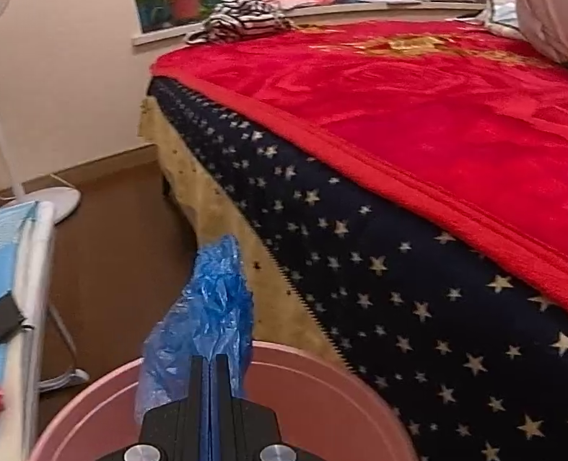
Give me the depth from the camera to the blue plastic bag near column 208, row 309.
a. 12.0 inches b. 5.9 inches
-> b
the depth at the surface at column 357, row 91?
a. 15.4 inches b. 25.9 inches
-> a
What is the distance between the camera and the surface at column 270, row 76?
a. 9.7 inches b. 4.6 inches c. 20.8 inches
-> c
